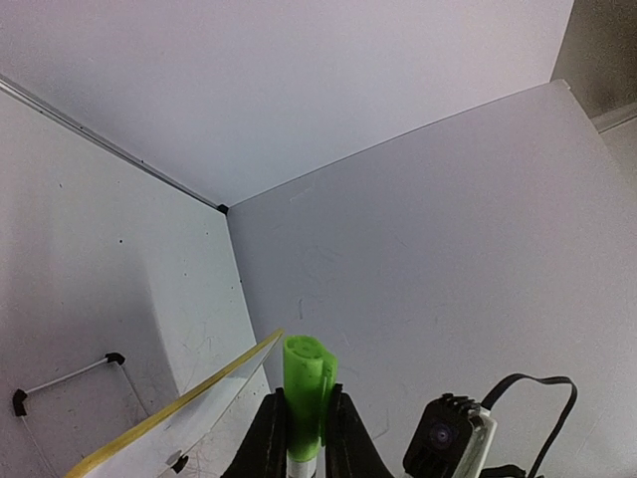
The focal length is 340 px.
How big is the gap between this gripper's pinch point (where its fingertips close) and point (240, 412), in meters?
0.538

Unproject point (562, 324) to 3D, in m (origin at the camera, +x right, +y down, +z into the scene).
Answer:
(0.530, 0.191, 0.557)

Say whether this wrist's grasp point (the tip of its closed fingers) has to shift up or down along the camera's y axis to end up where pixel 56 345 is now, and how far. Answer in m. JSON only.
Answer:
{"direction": "down", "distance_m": 0.066}

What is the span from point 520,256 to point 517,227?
0.063 metres

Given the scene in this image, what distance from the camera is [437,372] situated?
0.623m

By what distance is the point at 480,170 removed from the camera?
69.4 centimetres

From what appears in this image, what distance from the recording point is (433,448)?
0.158 metres

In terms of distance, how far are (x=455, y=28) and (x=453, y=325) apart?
0.568 metres

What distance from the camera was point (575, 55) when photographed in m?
0.590

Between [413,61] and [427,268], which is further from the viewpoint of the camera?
[427,268]

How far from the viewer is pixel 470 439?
0.141 metres

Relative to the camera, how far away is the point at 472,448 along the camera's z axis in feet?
0.461

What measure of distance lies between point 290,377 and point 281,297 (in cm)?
68.8

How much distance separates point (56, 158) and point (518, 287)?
83.7 centimetres

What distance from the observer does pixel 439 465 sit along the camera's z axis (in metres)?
0.150

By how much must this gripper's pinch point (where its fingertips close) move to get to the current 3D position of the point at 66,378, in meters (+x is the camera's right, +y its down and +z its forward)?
(-0.255, 0.101, 0.174)

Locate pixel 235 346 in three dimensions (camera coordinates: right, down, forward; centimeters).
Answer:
(-14.6, 22.2, 62.9)

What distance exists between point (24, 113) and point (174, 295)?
0.359m

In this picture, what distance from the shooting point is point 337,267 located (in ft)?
2.434

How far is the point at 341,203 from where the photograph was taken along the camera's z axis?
0.775 meters

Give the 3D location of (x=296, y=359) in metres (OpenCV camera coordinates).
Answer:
(-0.003, 0.032, 0.081)

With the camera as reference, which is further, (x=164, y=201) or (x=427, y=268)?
(x=427, y=268)

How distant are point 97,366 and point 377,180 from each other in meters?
0.659

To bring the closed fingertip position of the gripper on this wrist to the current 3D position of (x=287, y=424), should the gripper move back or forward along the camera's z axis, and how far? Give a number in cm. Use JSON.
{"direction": "back", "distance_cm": 2.0}
